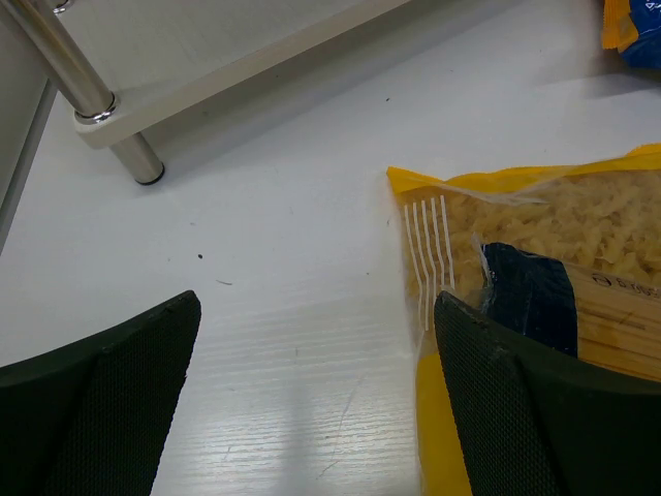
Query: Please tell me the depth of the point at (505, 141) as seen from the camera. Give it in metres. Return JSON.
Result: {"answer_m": 0.298}
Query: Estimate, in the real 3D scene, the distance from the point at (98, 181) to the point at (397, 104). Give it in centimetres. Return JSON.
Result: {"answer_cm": 25.3}
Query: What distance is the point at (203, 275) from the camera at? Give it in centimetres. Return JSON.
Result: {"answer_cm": 27.5}
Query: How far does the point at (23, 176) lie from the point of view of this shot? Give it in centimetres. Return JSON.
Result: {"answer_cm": 36.9}
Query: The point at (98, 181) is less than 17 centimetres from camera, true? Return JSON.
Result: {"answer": false}
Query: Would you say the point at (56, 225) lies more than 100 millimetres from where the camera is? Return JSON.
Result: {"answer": true}
